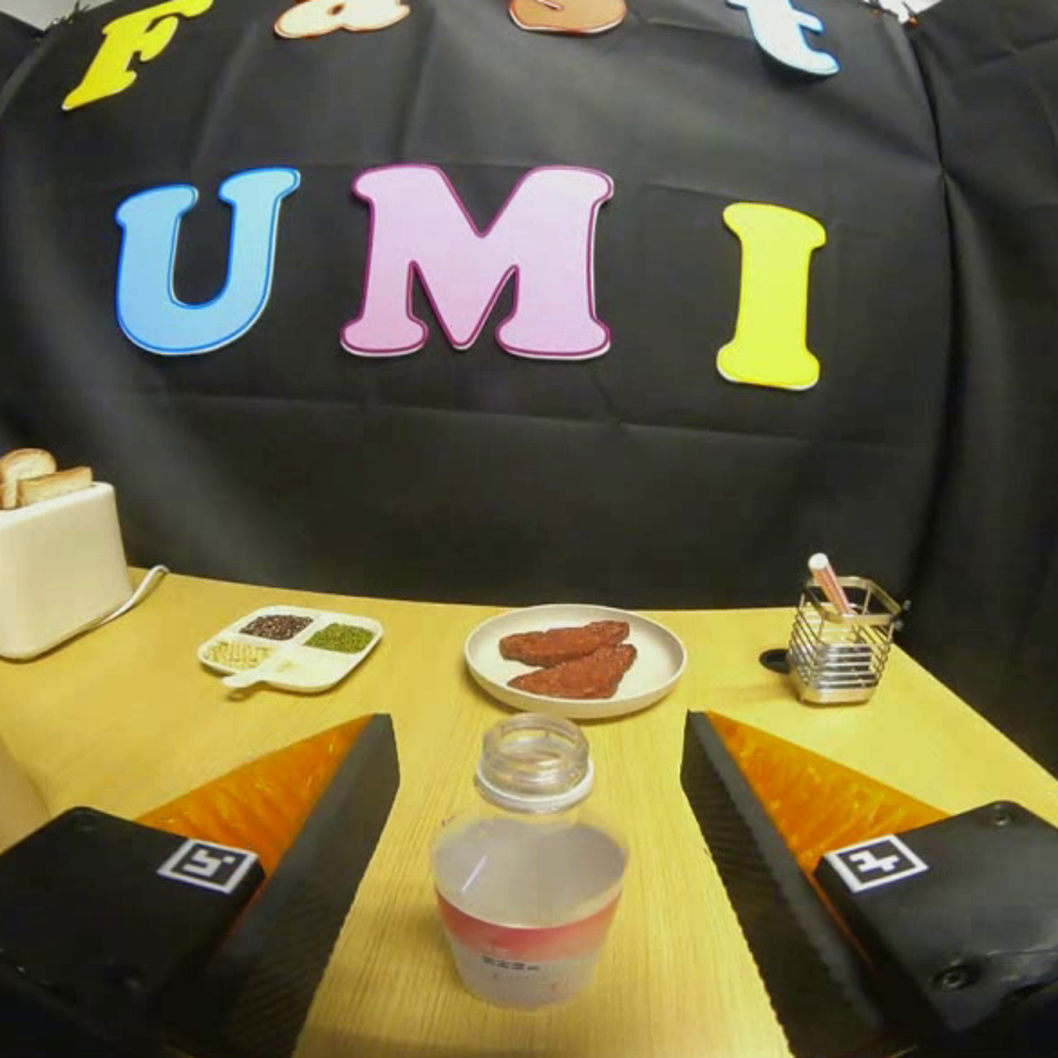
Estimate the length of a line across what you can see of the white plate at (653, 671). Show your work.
Actual size ≈ 19.1 cm
Edge pixels: (465, 661), (684, 661)
Size in the image = 684 - 465 = 219 px
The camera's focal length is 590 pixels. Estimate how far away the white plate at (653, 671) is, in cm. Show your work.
Depth = focal length × actual size / size in the image = 590 × 19.1 / 219 = 51.5 cm
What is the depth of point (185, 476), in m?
0.722
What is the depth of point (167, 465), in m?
0.719
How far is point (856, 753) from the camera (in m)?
0.356
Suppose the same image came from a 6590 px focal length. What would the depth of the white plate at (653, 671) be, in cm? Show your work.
Depth = focal length × actual size / size in the image = 6590 × 19.1 / 219 = 574.7 cm
